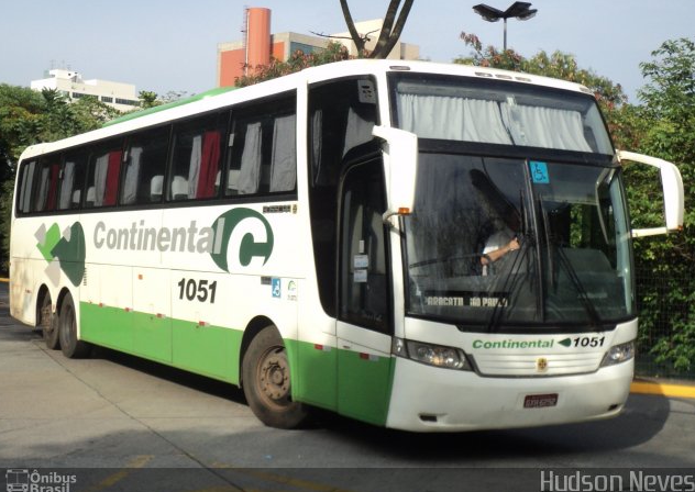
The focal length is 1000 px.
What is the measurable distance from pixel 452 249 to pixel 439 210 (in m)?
0.34

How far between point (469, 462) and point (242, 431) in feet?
7.87

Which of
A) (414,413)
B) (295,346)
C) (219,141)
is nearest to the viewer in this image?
(414,413)

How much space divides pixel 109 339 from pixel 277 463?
6.32 m

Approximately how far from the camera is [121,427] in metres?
9.81

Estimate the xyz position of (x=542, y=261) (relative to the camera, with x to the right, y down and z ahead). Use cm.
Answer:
(160, 13, 821)

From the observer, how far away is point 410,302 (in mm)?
7956

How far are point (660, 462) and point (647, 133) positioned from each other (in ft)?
25.5

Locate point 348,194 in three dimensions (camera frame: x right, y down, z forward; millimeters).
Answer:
(5, -447, 8781)

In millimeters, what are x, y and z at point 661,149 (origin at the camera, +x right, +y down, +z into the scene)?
(4511, -1383, 14418)

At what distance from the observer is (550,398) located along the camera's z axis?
818 cm

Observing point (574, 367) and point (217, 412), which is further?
point (217, 412)

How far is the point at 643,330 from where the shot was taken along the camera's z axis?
1427 cm

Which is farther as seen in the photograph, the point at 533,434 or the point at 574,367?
the point at 533,434

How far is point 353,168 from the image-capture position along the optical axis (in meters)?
8.73

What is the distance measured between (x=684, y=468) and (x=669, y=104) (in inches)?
304

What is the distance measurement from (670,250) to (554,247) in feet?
21.9

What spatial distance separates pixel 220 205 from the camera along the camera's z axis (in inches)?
430

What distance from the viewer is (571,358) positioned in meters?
8.29

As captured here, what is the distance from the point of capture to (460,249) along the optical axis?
8069mm

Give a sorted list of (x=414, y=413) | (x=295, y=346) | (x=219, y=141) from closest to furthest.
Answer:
(x=414, y=413), (x=295, y=346), (x=219, y=141)

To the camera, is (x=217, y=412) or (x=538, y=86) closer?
(x=538, y=86)

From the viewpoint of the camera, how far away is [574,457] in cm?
880
